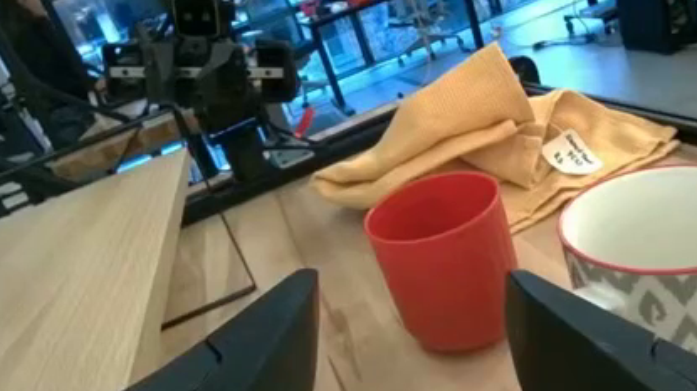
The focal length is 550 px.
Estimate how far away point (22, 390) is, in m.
0.180
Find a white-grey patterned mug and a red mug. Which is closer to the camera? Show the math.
White-grey patterned mug: at (672, 229), depth ≈ 24.6 cm
Red mug: at (434, 287), depth ≈ 31.2 cm
Compare the depths: 24.6 < 31.2
Closer: white-grey patterned mug
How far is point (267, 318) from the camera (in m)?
0.080
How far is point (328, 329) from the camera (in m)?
0.414
